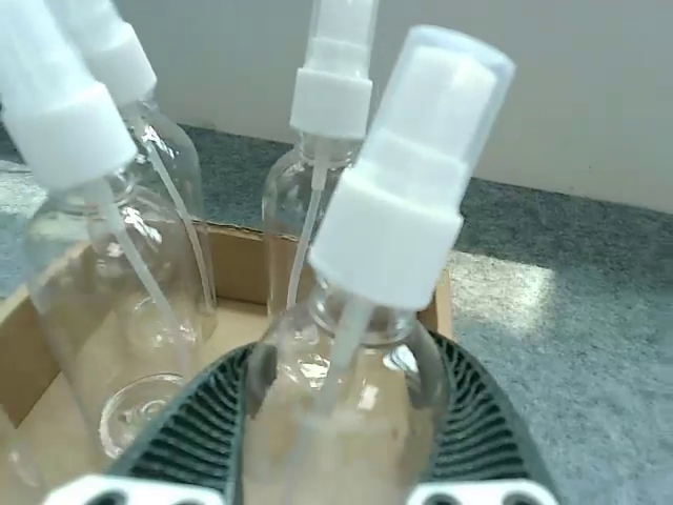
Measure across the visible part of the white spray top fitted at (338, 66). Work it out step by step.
Physical size ≈ 1.7 cm
Edges: (305, 62), (368, 71)
Size in the image = √((368 - 305)² + (71 - 62)²) = 64 px
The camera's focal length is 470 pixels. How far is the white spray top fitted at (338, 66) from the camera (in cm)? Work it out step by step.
Depth = focal length × physical size / size in the image = 470 × 1.7 / 64 = 12.5 cm
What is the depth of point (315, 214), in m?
0.150
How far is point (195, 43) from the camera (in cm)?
34.1
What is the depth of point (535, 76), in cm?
30.9
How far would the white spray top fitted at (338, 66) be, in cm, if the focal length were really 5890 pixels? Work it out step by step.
Depth = focal length × physical size / size in the image = 5890 × 1.7 / 64 = 156.5 cm
